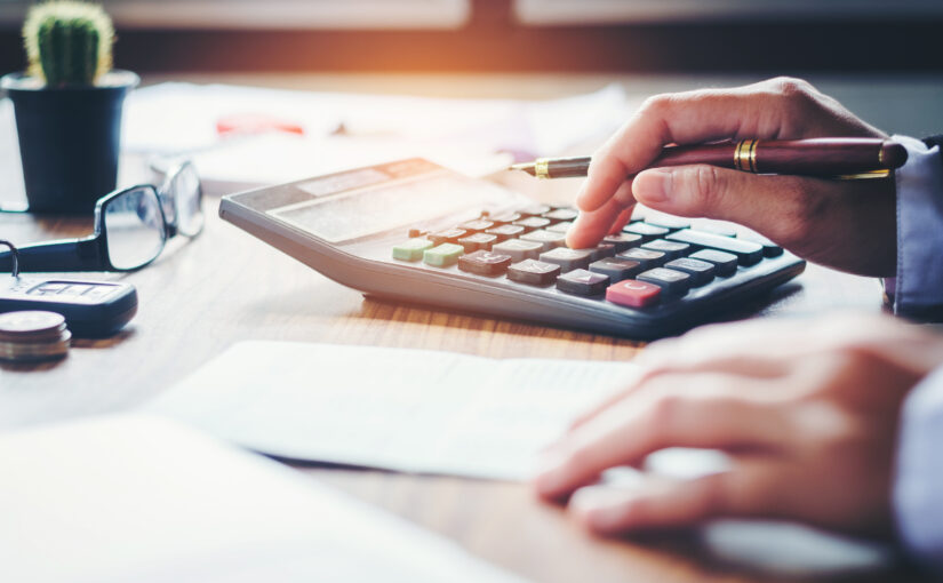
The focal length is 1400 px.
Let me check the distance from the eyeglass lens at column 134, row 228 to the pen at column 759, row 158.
26.6 centimetres
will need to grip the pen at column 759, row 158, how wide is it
1.1 centimetres
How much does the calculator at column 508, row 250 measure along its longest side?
20.5 centimetres
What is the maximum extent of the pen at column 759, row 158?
13.8 centimetres
